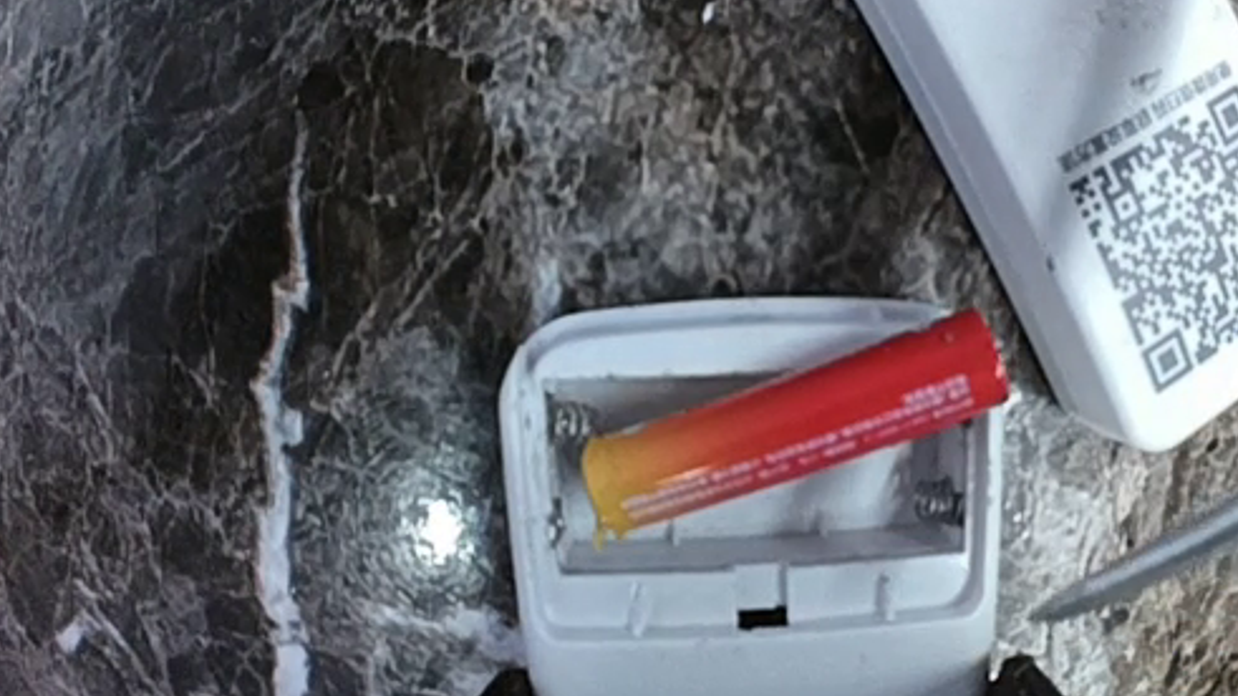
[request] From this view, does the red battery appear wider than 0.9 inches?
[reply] no
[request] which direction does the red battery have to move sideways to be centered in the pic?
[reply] left
